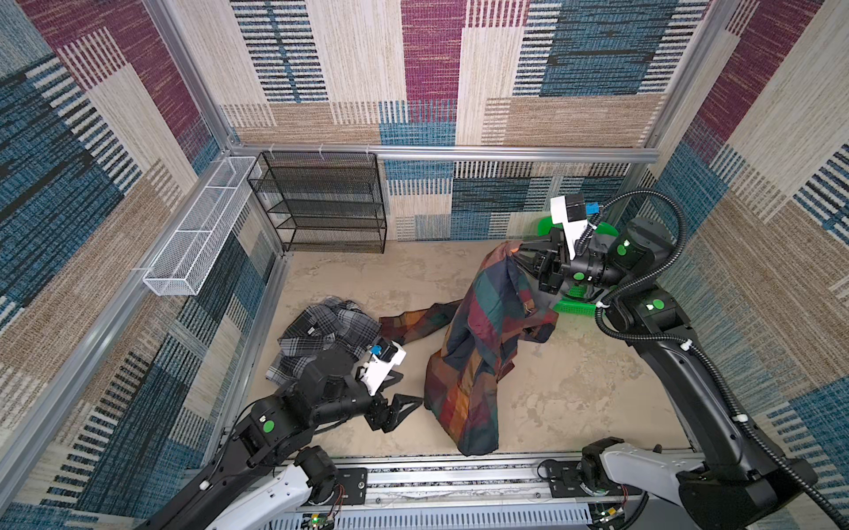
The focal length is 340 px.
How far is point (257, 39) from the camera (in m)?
0.756
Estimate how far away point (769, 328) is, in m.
0.654
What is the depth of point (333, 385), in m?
0.493
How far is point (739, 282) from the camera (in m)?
0.714
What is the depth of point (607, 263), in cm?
51.0
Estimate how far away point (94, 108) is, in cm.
57.5
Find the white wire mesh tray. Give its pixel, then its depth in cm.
(184, 265), 71.7 cm
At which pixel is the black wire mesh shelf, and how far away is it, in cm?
(314, 202), 113.1 cm
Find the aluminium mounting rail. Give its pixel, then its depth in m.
(565, 486), 0.742 m
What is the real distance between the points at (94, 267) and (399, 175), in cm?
75.2
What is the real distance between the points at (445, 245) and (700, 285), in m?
0.747
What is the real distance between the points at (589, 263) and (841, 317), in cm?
42.9
